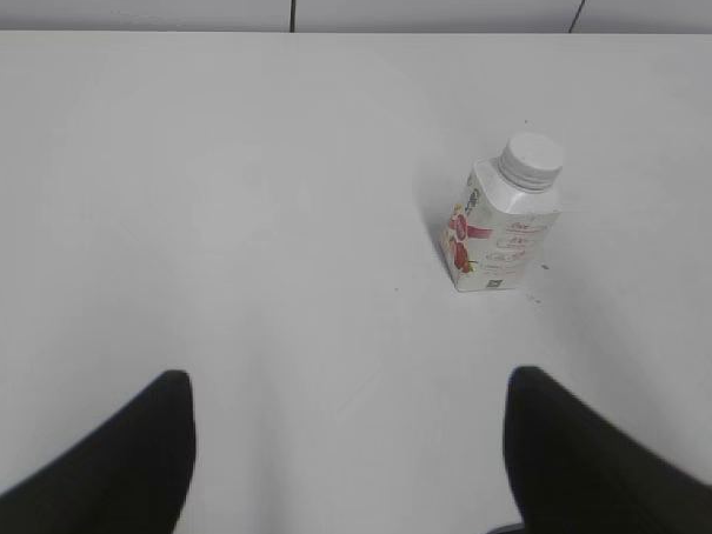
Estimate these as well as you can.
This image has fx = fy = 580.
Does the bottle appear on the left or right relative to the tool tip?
Right, no doubt.
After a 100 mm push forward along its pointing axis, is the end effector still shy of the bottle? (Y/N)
Y.
